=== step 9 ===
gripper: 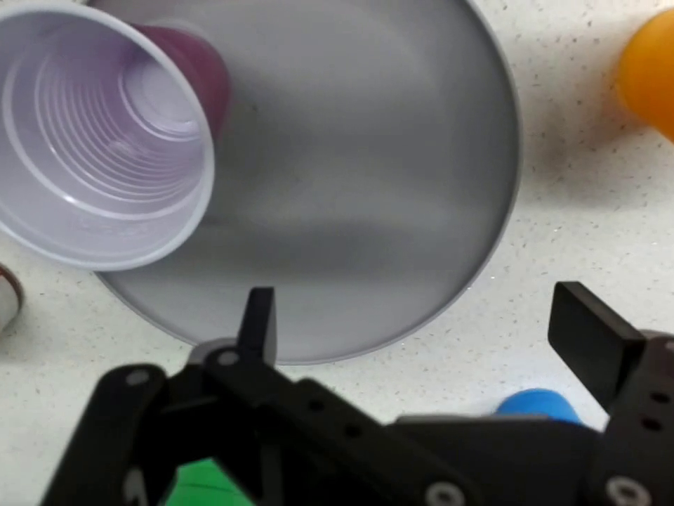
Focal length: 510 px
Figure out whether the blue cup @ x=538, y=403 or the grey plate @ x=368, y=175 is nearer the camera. grey plate
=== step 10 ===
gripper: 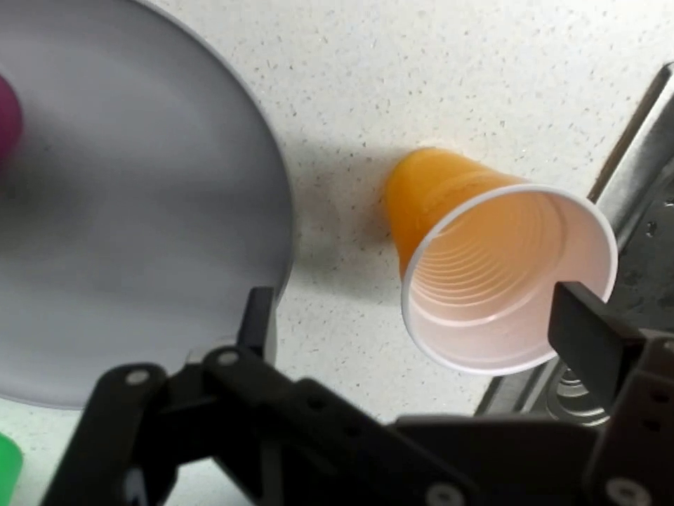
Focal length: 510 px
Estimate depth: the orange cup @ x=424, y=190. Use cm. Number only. 24.3
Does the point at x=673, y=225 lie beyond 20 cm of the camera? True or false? True.
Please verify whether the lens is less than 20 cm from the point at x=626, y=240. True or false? False.
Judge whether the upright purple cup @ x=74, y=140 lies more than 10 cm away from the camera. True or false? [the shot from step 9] True.
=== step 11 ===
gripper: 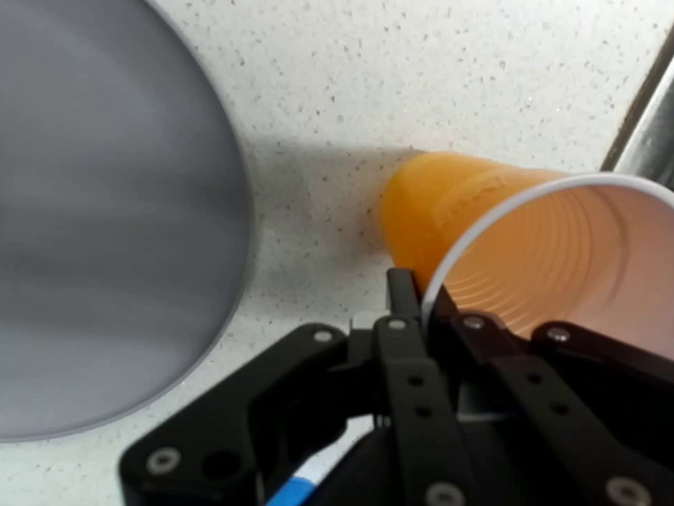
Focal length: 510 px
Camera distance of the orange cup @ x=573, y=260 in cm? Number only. 20.2
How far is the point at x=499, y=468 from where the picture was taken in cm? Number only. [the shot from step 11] 8.5
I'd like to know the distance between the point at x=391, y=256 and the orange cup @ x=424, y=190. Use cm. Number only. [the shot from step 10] 10.3
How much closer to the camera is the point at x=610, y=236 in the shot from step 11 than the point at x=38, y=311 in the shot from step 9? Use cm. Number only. 16.2
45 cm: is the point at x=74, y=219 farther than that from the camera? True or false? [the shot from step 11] False.
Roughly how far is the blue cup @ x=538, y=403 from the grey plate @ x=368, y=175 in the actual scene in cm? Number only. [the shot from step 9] 21.4
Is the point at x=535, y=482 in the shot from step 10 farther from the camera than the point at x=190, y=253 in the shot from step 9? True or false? False.
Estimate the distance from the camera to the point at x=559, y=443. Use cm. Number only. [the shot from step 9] 8.9
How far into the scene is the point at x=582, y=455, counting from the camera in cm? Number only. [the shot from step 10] 8.7
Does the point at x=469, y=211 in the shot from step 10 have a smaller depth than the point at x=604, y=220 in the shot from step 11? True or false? False.
